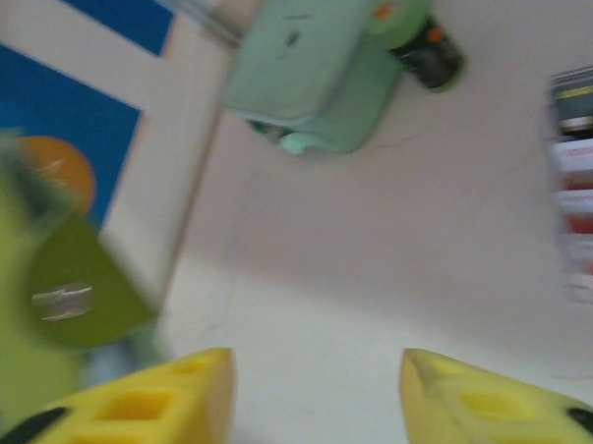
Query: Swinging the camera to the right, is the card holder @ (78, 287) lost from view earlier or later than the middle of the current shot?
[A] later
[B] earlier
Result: B
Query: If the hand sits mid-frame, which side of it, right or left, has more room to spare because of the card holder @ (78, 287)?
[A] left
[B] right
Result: B
